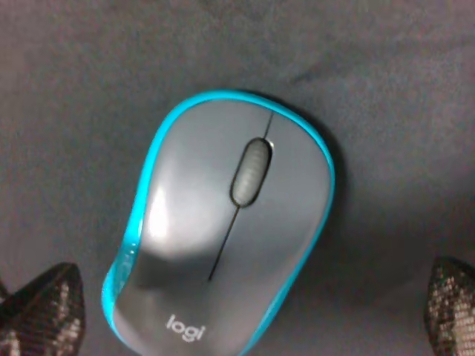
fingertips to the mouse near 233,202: 2.7 cm
